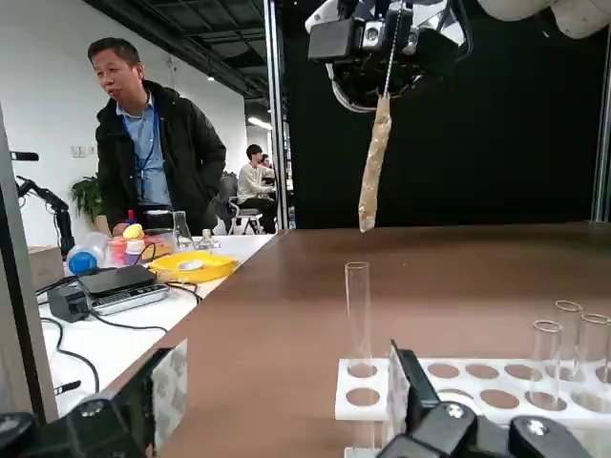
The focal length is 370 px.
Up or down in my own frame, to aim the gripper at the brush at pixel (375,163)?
up
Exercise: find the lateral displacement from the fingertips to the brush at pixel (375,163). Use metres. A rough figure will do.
0.07 metres right
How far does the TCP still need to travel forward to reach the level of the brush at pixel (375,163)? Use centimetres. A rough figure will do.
18 centimetres
